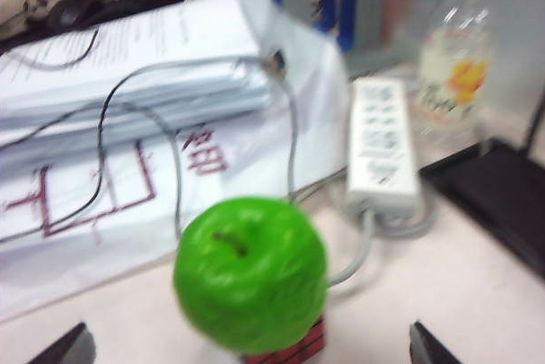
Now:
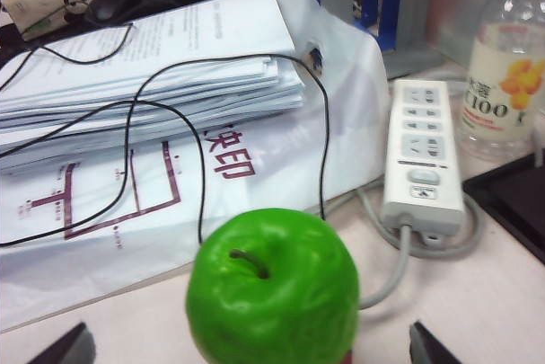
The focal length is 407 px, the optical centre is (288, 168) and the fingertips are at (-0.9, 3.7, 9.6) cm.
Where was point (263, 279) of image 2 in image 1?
[242, 256]
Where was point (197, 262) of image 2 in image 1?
[182, 246]
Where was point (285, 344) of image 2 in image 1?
[264, 309]
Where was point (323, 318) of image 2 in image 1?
[296, 285]
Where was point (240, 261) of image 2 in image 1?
[220, 242]
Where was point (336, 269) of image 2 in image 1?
[306, 243]
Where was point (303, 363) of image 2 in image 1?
[281, 324]
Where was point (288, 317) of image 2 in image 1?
[266, 286]
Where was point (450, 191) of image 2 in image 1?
[406, 179]
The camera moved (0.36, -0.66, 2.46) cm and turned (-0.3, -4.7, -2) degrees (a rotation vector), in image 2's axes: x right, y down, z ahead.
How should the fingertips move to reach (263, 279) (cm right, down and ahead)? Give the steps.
In image 1: (242, 256)
Lens distortion: small
Without the rotation = (242, 256) rotated by (0.3, 4.7, 2) degrees = (273, 252)
Disparity in y = 252 - 279 = -27 px
Pixels from centre = 252 - 168 = 84 px
Depth = (focal length × move down - pixels from centre × move ahead) / disparity = (407 × (-0.66) - 84 × 2.46) / (-27) = (-268.62 - 206.64) / (-27) = -475.26 / (-27) = 17.6 cm
Right of the camera = (x - centre x) × depth / focal length = (263 - 288) × 17.6 / 407 = -1.1 cm
Down from the camera = (y - centre y) × depth / focal length = (279 - 168) × 17.6 / 407 = 4.8 cm
Offset = (right, down, depth) - fingertips = (-1.1, 4.8, 17.6) - (-0.9, 3.7, 9.6) = (-0.2, 1.1, 8.0) cm
Between the fingers? no
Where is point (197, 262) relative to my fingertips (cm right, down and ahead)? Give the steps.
In image 1: (182, 246)
Lens distortion: small
Without the rotation = (182, 246) rotated by (0.3, 4.7, 2) degrees = (215, 239)
Disparity in y = 239 - 262 = -23 px
Pixels from centre = 239 - 168 = 71 px
Depth = (focal length × move down - pixels from centre × move ahead) / disparity = (407 × (-0.66) - 71 × 2.46) / (-23) = (-268.62 - 174.66) / (-23) = -443.28 / (-23) = 19.3 cm
Right of the camera = (x - centre x) × depth / focal length = (197 - 288) × 19.3 / 407 = -4.3 cm
Down from the camera = (y - centre y) × depth / focal length = (262 - 168) × 19.3 / 407 = 4.5 cm
Offset = (right, down, depth) - fingertips = (-4.3, 4.5, 19.3) - (-0.9, 3.7, 9.6) = (-3.4, 0.8, 9.7) cm
Between the fingers? no
